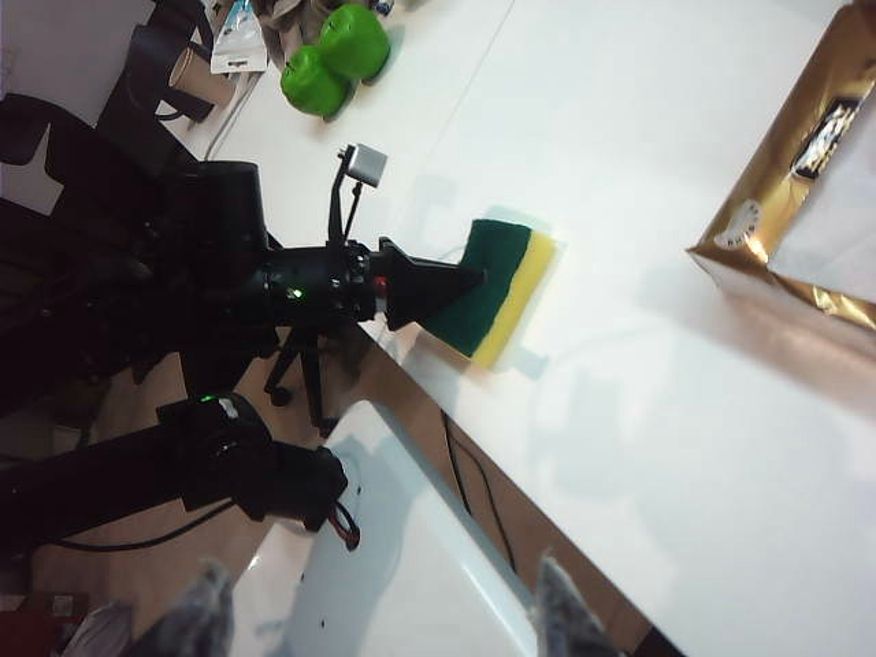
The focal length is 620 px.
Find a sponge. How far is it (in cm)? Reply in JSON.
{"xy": [504, 288], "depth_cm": 45.8}
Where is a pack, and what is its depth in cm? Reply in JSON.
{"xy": [826, 138], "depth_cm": 26.3}
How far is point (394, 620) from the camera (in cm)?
44.4
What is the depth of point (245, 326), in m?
0.432
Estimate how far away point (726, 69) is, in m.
0.389
